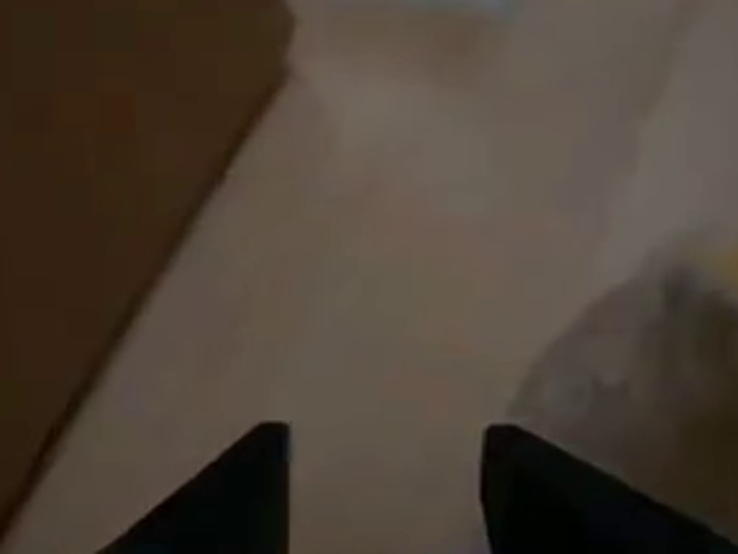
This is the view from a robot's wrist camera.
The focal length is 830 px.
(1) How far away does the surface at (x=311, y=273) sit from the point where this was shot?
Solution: ~7 inches
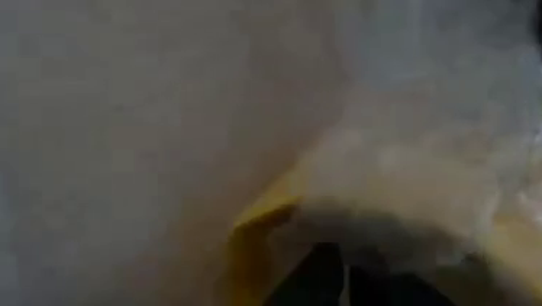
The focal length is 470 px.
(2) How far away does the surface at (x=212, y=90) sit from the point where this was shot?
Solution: ~6 inches
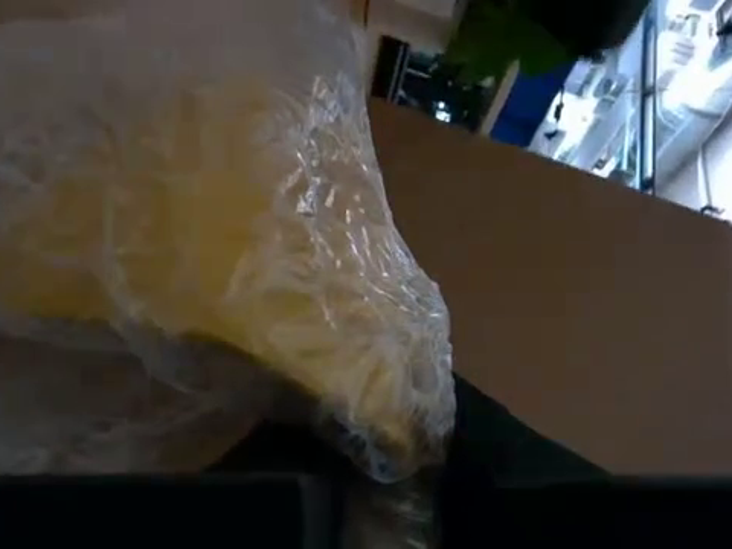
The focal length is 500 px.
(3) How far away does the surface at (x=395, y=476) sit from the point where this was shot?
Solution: ~3 inches
